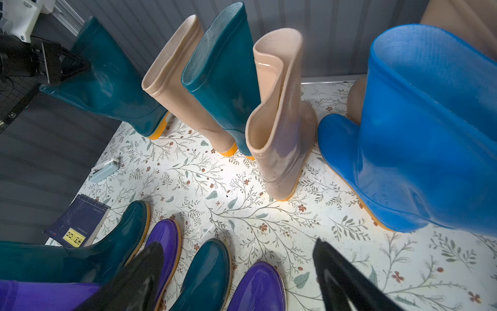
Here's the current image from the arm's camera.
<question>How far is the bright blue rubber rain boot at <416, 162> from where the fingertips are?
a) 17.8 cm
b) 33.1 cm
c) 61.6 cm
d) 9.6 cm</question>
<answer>a</answer>
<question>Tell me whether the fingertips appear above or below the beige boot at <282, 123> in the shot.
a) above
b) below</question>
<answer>b</answer>
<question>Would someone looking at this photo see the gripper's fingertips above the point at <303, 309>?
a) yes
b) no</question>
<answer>a</answer>
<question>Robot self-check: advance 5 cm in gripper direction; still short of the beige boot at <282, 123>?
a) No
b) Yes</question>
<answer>b</answer>
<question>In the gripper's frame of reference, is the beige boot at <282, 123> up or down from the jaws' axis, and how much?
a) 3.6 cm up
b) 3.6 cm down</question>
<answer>a</answer>
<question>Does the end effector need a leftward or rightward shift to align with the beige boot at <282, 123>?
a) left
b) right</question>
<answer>b</answer>
